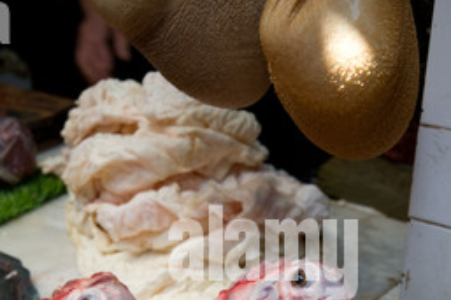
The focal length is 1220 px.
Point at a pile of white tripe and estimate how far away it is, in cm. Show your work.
Position in the image: (164, 188)
Opposite edges: (65, 142), (318, 220)
Apparent span = √((318 − 65)² + (220 − 142)²) = 265 px
True span ≈ 37.6 cm
Depth = focal length × true span / apparent span = 1220 × 37.6 / 265 = 173.1 cm
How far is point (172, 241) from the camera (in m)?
1.711
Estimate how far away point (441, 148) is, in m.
1.468
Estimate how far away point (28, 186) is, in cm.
197.0
